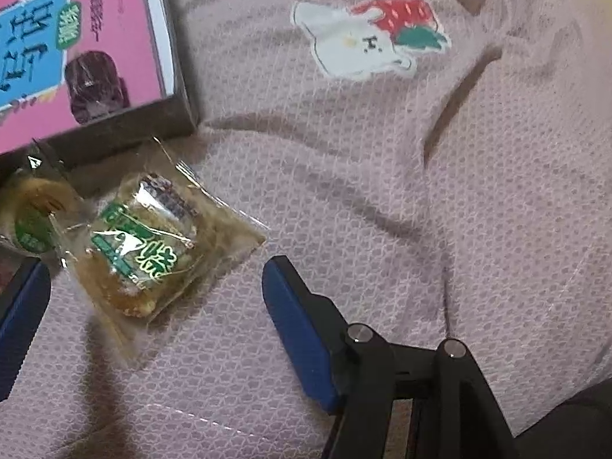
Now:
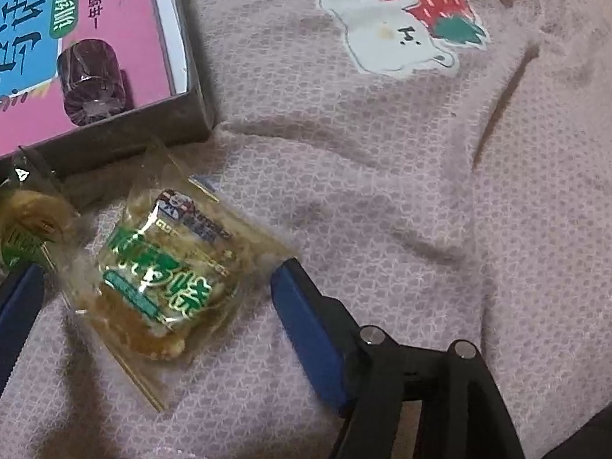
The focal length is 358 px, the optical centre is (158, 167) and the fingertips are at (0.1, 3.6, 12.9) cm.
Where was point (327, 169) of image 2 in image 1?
[293, 156]
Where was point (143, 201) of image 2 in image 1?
[133, 182]
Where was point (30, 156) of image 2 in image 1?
[42, 148]
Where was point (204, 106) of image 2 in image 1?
[189, 106]
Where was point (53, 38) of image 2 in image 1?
[59, 49]
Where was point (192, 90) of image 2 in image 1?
[178, 93]
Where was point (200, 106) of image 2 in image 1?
[185, 106]
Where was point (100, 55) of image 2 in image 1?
[102, 64]
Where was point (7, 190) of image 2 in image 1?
[20, 177]
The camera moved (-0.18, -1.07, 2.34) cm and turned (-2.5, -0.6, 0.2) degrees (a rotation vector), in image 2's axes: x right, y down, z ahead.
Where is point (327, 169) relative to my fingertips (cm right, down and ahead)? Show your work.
Same point in image 1: (293, 156)
Lens distortion: too large to triangulate
Depth ≈ 11.1 cm
Right of the camera ≈ 5.7 cm
Down from the camera ≈ 0.1 cm
Offset = (right, down, depth) - fingertips = (5.7, 0.1, 11.1) - (0.1, 3.6, 12.9) = (5.6, -3.5, -1.8) cm
Would closing now pinch that exact spot? no
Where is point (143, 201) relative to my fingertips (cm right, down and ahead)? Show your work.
Same point in image 1: (133, 182)
Lens distortion: small
Corrected for the turn = (133, 182) rotated by (2.5, 0.6, -0.2) degrees = (137, 166)
Disparity in y = 166 - 201 = -35 px
Pixels from centre = 166 - 167 = -1 px
Depth = (focal length · move down - pixels from centre · move ahead) / disparity = (358 · (-1.07) - (-1) · 2.34) / (-35) = (-383.06 - (-2.34)) / (-35) = -380.72 / (-35) = 10.9 cm
Right of the camera = (x - centre x) · depth / focal length = (143 - 158) · 10.9 / 358 = -0.5 cm
Down from the camera = (y - centre y) · depth / focal length = (201 - 167) · 10.9 / 358 = 1.0 cm
Offset = (right, down, depth) - fingertips = (-0.5, 1.0, 10.9) - (0.1, 3.6, 12.9) = (-0.6, -2.6, -2.0) cm
Would closing now pinch that exact spot? no
